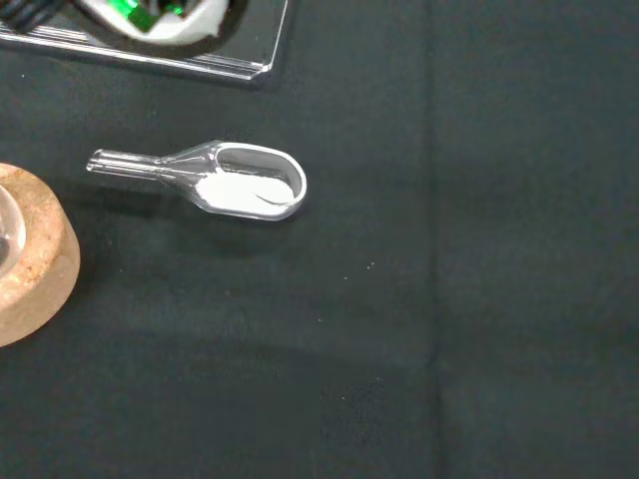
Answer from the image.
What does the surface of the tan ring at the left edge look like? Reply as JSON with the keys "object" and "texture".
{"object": "tan ring", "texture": "speckled, cork-like"}

In this photo, does the weighing funnel at pixel (240, 182) lie less than 200 millimetres from the point the shot was taken from? Write 1 for yes and 0 for no.
0

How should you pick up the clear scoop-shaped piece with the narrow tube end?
Gently, it may be fragile

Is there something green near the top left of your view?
Yes, there is

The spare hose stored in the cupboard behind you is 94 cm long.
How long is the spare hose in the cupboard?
94 cm

